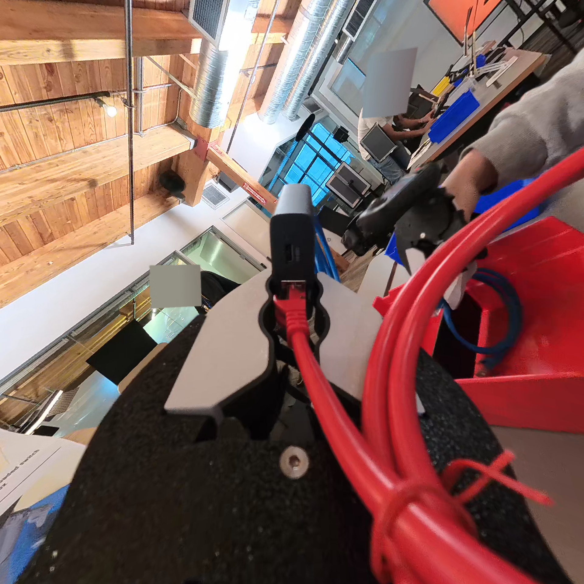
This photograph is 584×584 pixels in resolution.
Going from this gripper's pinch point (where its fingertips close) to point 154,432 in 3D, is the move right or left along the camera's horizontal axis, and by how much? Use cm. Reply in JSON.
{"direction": "left", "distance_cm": 3.3}

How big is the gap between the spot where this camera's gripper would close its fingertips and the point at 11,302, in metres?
4.262

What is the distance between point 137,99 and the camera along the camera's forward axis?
283.8cm

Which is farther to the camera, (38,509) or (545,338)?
(545,338)

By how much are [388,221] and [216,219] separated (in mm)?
5119

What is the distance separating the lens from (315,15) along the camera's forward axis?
358.1 cm

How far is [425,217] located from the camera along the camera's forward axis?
0.995ft

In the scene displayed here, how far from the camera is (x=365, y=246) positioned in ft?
8.288

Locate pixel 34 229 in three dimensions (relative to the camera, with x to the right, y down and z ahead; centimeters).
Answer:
(-308.4, -75.3, 293.8)

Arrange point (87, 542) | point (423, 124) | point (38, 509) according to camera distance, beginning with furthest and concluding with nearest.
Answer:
1. point (423, 124)
2. point (38, 509)
3. point (87, 542)

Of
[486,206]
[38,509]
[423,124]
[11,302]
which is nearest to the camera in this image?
[38,509]

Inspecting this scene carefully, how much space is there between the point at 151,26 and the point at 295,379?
139.29 inches

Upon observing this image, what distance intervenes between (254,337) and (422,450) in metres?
0.055

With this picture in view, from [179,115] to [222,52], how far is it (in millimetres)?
1622

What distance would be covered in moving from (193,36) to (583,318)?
3673 millimetres

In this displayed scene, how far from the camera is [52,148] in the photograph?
2.483m

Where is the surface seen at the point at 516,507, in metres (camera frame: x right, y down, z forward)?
(0.043, 0.041, 0.047)

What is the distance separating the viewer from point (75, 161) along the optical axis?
2.635 m

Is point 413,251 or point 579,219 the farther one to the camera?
point 579,219

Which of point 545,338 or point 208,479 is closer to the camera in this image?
point 208,479

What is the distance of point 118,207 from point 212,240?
5.238ft

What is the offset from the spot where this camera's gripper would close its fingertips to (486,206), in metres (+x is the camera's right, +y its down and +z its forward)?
(0.372, -0.154, 0.325)

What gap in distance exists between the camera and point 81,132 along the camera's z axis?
2.615 meters

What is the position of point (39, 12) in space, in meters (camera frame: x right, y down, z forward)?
(-1.720, -1.902, 1.667)

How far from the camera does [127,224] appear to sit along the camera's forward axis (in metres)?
3.897

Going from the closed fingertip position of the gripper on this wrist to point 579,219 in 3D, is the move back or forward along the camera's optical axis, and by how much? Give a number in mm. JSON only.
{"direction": "forward", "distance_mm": 228}

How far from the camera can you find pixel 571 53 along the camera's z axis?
248.0cm
